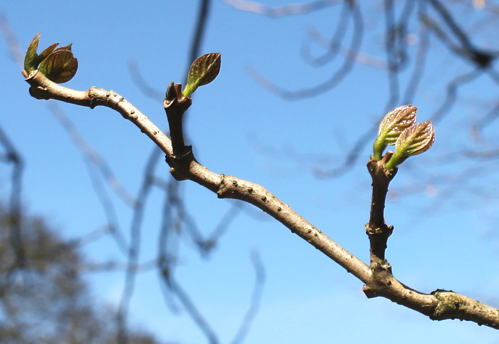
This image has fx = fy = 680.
- How far into the scene is the unfurling leaf @ (393, 127), counting from the camera?
A. 26 centimetres
B. 13 centimetres
- A
- What's the range from the camera to point (408, 137)?
A. 26 centimetres
B. 39 centimetres
- A
- How far does the camera sit from point (376, 218)?
A. 46 centimetres
B. 9 centimetres
C. 26 centimetres
D. 15 centimetres
- C
